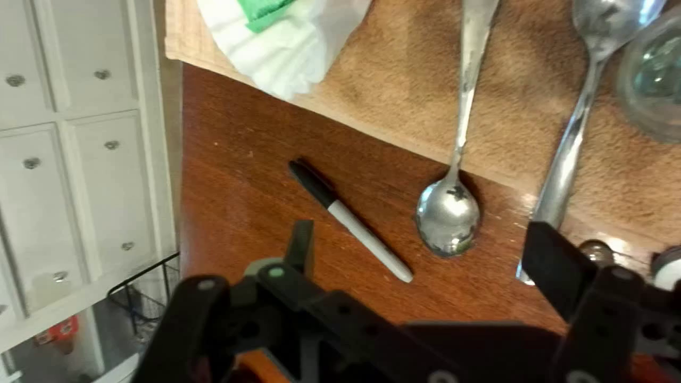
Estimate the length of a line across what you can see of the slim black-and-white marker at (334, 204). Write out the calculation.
Actual size ≈ 13.6 cm
Edge pixels: (291, 161), (410, 280)
Size in the image = √((410 − 291)² + (280 − 161)²) = 168 px
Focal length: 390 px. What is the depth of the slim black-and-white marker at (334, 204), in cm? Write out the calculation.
Distance = focal length × actual size ÷ size in the image = 390 × 13.6 ÷ 168 = 31.6 cm
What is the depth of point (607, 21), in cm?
18.6
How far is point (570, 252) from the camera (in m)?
0.129
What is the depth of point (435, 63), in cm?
24.0
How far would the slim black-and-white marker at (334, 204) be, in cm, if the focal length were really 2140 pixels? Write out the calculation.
Distance = focal length × actual size ÷ size in the image = 2140 × 13.6 ÷ 168 = 173.2 cm
